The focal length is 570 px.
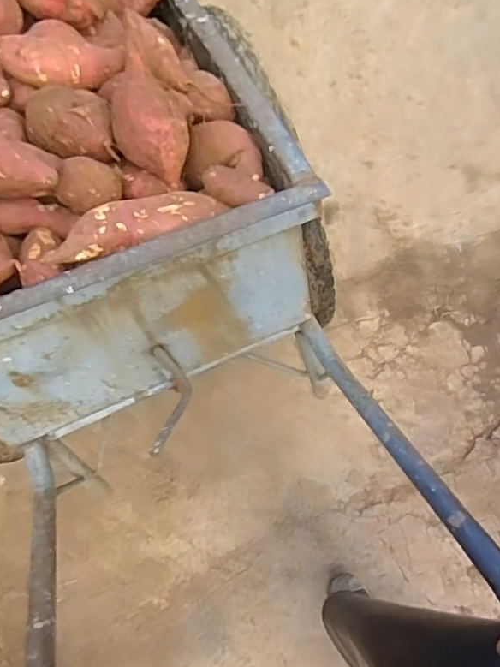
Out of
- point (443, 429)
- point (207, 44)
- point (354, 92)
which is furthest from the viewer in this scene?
point (354, 92)

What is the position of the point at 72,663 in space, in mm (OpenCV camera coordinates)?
(-388, 737, 1300)

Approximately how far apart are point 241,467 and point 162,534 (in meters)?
0.248

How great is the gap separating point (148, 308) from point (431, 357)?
3.199 ft

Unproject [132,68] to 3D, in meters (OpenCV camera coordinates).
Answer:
(-0.148, -0.344, 0.778)

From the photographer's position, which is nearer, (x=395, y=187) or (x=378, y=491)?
(x=378, y=491)

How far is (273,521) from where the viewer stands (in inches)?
55.77

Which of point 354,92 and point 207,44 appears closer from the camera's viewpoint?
point 207,44

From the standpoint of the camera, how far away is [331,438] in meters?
1.458

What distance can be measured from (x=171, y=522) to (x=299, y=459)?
0.352 meters

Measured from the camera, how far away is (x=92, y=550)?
139.7cm

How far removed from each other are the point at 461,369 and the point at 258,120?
100.4 cm

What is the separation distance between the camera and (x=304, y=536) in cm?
139.0

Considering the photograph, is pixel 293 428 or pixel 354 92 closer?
pixel 293 428

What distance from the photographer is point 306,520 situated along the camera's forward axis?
1404 mm

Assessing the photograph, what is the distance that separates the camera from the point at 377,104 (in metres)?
1.808

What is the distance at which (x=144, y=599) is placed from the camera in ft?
4.462

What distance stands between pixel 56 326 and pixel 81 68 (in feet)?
1.240

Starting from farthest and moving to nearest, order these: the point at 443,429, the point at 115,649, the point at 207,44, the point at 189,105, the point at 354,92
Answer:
the point at 354,92, the point at 443,429, the point at 115,649, the point at 207,44, the point at 189,105

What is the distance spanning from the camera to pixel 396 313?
5.226ft

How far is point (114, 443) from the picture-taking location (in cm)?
145.1

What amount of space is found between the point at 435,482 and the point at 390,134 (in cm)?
133.7

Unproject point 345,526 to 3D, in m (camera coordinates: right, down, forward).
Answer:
(0.243, 0.485, 1.390)
